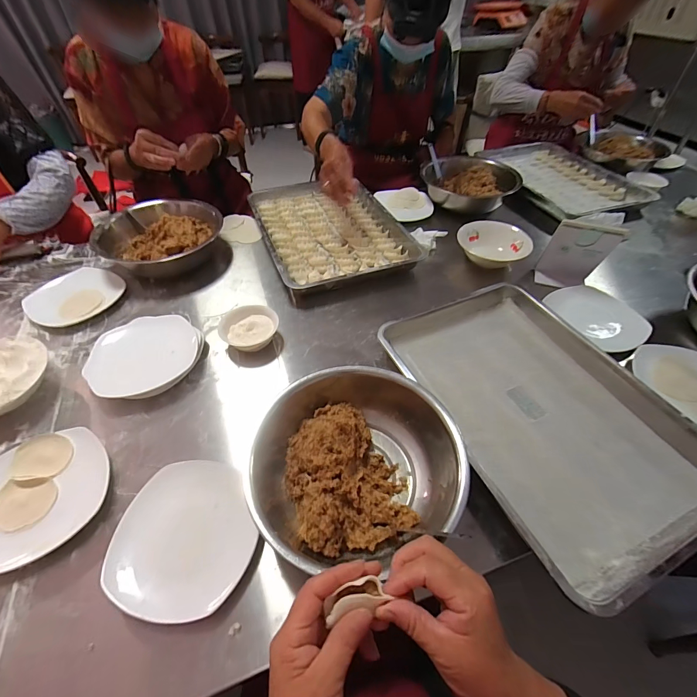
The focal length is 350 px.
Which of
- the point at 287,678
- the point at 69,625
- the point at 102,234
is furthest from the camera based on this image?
the point at 102,234

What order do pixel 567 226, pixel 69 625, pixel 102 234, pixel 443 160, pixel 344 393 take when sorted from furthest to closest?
pixel 443 160, pixel 102 234, pixel 567 226, pixel 344 393, pixel 69 625

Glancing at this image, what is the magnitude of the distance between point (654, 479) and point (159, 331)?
83.6cm

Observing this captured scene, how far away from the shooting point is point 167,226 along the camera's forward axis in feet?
2.611

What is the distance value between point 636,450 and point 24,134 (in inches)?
54.75

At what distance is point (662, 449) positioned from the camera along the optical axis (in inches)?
20.71

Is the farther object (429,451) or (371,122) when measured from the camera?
(371,122)

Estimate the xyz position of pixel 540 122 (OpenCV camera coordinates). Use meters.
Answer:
(0.742, -0.873, 1.344)

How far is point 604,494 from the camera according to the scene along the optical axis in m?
0.493

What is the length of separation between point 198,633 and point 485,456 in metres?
0.428

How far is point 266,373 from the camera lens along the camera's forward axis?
0.639 meters

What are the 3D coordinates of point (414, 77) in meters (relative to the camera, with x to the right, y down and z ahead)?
(0.199, -0.811, 1.043)

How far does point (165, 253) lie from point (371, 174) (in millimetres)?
713

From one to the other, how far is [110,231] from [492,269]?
903mm

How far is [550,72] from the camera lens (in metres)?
1.197

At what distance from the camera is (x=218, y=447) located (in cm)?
54.1

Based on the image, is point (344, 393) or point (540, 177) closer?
point (344, 393)

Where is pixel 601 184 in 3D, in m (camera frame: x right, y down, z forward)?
(0.791, -0.514, 1.091)

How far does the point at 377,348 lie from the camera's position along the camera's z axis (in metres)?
0.678

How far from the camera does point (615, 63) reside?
1.219 metres

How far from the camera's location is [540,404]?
0.583 metres

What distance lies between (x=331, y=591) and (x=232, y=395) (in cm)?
39.9

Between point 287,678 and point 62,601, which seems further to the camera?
point 62,601
